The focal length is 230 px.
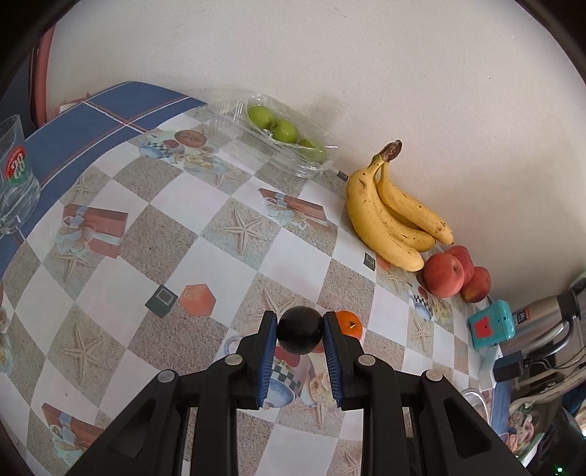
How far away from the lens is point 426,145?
0.290 metres

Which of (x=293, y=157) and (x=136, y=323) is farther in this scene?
(x=293, y=157)

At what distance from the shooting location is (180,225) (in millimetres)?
193

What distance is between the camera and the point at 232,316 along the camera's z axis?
17.8cm

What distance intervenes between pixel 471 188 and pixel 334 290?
1.083ft

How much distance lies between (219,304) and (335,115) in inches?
12.76

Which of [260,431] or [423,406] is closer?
[423,406]

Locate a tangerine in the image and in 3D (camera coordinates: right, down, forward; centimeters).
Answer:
(349, 323), at (4.7, 5.8, 18.9)

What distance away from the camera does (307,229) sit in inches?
10.20

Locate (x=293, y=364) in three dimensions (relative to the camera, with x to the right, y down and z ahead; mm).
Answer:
(-3, 92, 179)

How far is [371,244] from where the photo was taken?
28.5 centimetres

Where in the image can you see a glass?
(14,175)

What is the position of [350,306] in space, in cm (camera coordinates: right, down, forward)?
(5.7, 5.2, 23.3)

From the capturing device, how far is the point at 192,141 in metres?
0.258

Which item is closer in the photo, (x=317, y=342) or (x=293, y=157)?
(x=317, y=342)

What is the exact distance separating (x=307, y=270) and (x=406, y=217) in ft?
0.623

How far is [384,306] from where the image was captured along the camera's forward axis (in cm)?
25.2

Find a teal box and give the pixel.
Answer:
[491, 323]

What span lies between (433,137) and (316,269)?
0.292 metres

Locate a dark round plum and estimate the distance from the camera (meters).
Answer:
(299, 330), 0.109 meters

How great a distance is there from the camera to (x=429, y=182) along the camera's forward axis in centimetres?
33.2
